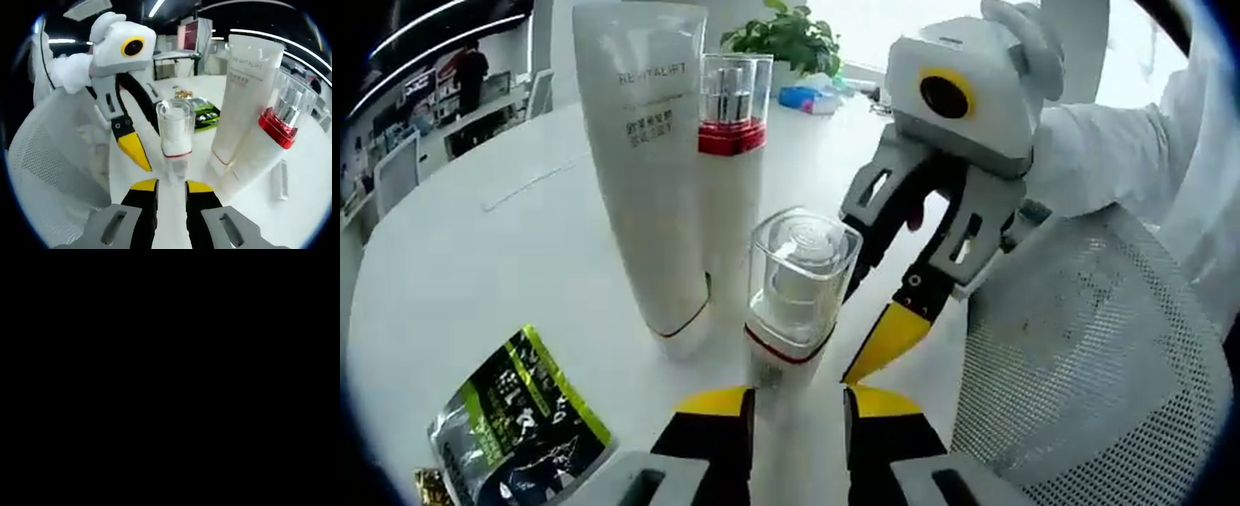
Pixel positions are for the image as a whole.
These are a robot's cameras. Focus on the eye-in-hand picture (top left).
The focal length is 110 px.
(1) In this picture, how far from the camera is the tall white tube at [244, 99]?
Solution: approximately 3.3 inches
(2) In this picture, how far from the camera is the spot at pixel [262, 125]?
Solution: approximately 2.5 inches
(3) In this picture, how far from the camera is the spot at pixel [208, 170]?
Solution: approximately 6.6 inches
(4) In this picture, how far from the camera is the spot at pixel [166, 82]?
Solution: approximately 19.9 inches
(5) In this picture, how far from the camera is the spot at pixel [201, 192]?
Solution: approximately 3.2 inches
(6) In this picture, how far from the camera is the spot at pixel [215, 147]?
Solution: approximately 5.8 inches
